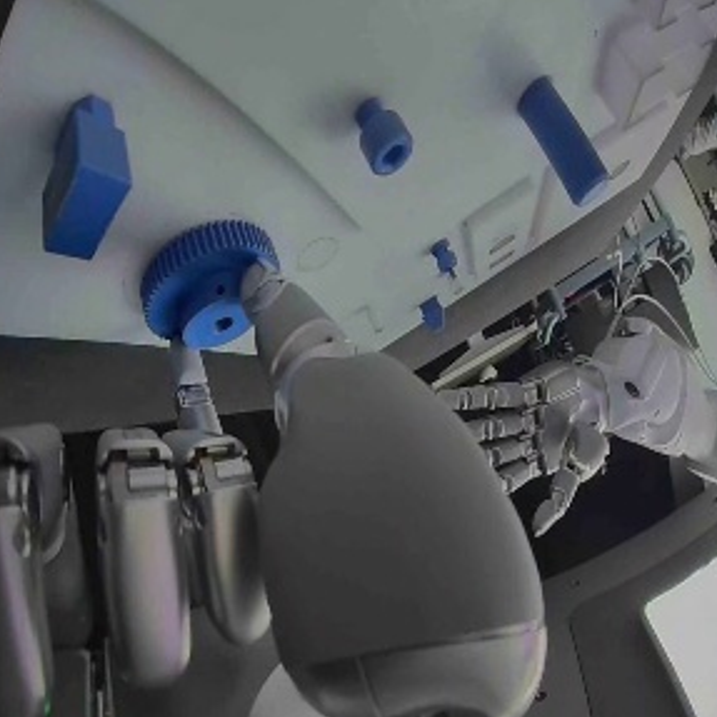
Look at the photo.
estimated 3D distance, the gear at (206, 281) to point (455, 333) = 52 cm
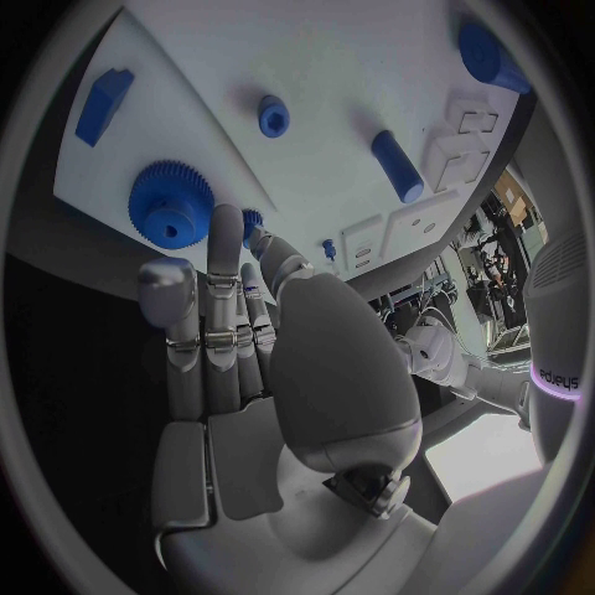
estimated 3D distance, point (358, 133) to point (167, 212) = 12 cm
